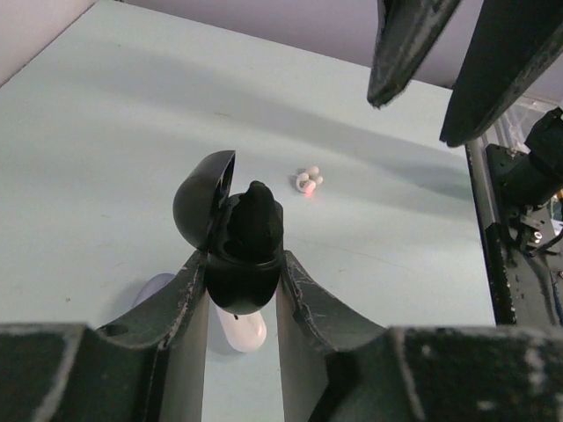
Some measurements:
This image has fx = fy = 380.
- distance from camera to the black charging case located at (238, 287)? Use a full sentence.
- The black charging case located at (238, 287) sits 11.5cm from the camera.
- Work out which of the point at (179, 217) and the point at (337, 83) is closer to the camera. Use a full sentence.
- For the point at (179, 217) versus the point at (337, 83), closer to the camera is the point at (179, 217).
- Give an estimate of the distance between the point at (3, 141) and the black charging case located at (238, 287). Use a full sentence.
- distance from the point at (3, 141) to the black charging case located at (238, 287) is roughly 49.5cm
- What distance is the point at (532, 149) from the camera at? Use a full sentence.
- Measured from the camera, the point at (532, 149) is 52.2cm away.
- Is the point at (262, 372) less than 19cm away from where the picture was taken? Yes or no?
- no
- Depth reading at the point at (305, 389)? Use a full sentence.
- The point at (305, 389) appears at a camera distance of 6.9cm.
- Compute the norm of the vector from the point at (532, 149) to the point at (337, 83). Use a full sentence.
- The straight-line distance between the point at (532, 149) and the point at (337, 83) is 31.6cm.
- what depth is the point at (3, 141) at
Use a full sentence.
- Looking through the camera, the point at (3, 141) is about 45.4cm away.
